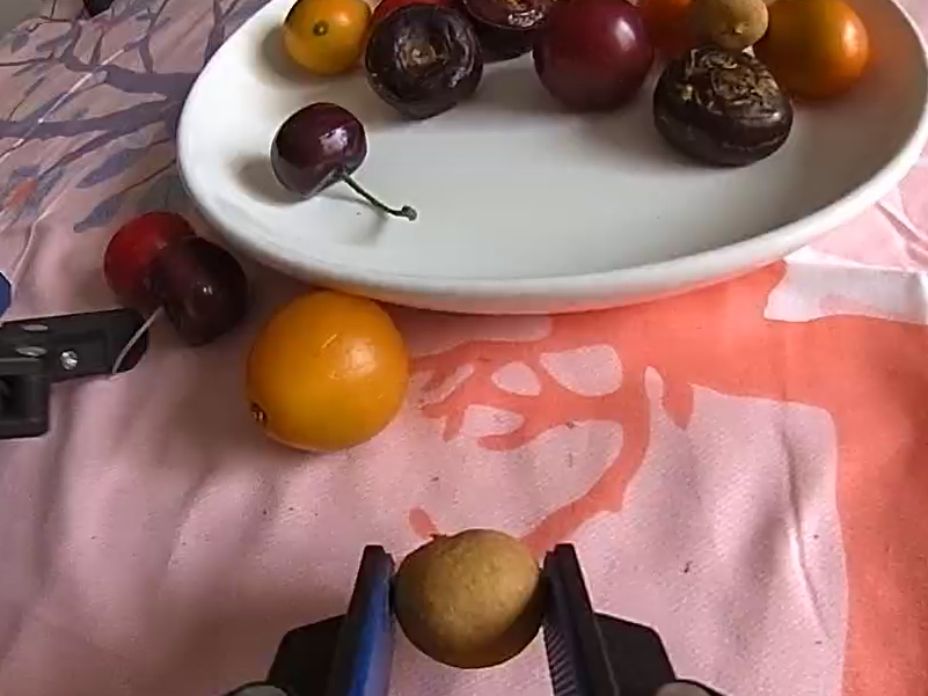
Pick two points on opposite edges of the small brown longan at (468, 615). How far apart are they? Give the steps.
Actual span ≈ 2.3 cm
Edges: (468, 530), (468, 669)
Span in the image = 669 − 530 = 139 px
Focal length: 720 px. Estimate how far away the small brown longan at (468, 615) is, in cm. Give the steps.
Depth = focal length × actual span ÷ span in the image = 720 × 2.3 ÷ 139 = 11.9 cm
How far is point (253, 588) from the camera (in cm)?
15.2
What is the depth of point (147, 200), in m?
0.254
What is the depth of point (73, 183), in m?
0.276
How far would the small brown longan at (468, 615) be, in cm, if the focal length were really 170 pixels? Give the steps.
Depth = focal length × actual span ÷ span in the image = 170 × 2.3 ÷ 139 = 2.8 cm
